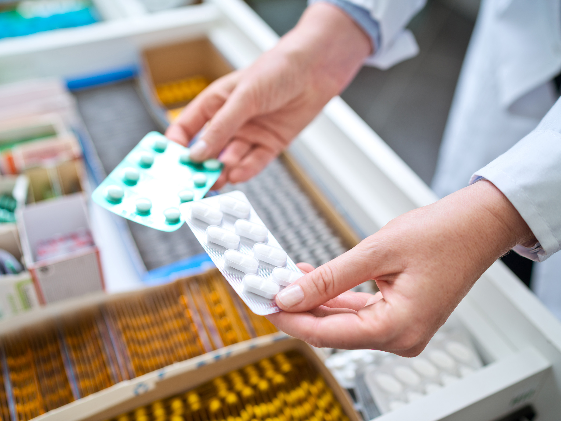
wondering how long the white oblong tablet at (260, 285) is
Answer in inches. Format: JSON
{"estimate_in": 0.7}
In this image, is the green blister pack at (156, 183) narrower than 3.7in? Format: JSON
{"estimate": true}
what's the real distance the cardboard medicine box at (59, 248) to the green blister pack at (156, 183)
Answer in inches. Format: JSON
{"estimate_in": 4.2}
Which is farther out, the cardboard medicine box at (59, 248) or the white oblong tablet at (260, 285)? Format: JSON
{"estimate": "cardboard medicine box"}
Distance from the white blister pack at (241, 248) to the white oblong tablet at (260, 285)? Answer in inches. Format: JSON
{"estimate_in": 1.1}
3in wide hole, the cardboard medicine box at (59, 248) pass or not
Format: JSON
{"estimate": true}
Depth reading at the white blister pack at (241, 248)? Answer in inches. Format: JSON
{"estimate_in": 11.5}
